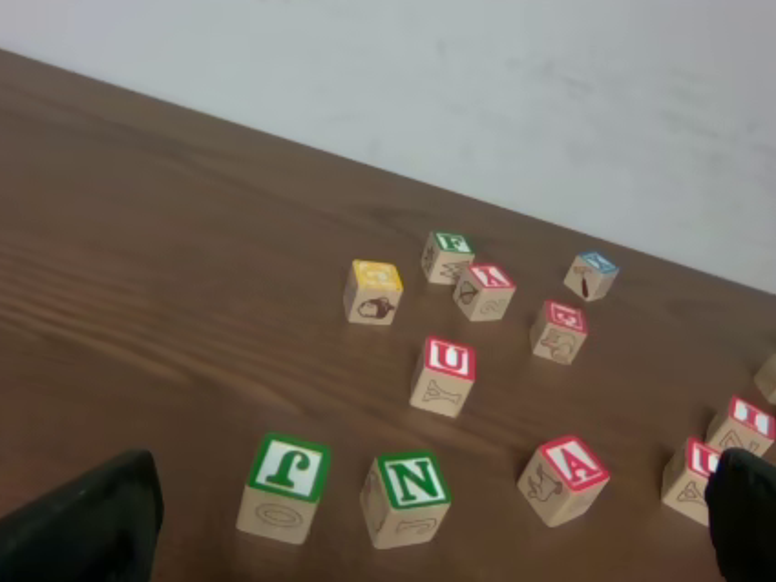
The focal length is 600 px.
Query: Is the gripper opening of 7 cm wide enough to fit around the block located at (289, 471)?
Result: Yes
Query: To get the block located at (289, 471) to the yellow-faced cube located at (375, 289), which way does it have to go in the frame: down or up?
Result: Up
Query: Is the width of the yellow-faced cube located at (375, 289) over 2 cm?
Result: Yes
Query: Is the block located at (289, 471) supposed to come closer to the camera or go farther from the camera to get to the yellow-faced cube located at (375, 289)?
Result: Farther
